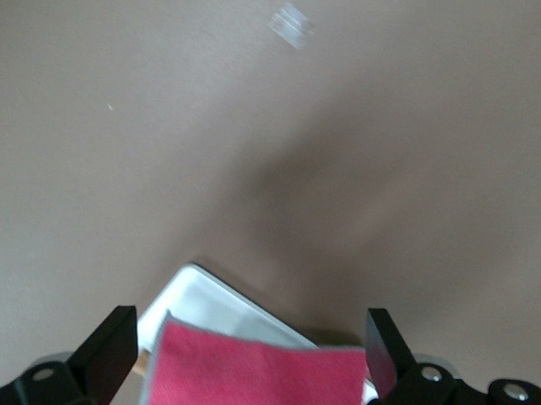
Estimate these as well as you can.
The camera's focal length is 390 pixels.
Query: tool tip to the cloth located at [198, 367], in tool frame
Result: 4.8 centimetres left; 9.3 centimetres down; 11.0 centimetres forward
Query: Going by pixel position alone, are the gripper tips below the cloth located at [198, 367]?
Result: no
